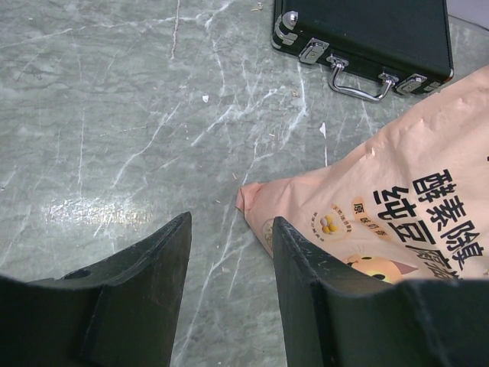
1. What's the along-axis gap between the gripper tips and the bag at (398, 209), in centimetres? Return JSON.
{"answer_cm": 4.1}
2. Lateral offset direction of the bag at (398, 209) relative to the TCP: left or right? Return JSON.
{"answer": "right"}
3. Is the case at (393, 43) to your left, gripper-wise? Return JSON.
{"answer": false}
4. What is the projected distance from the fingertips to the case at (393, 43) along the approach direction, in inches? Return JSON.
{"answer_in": 14.2}
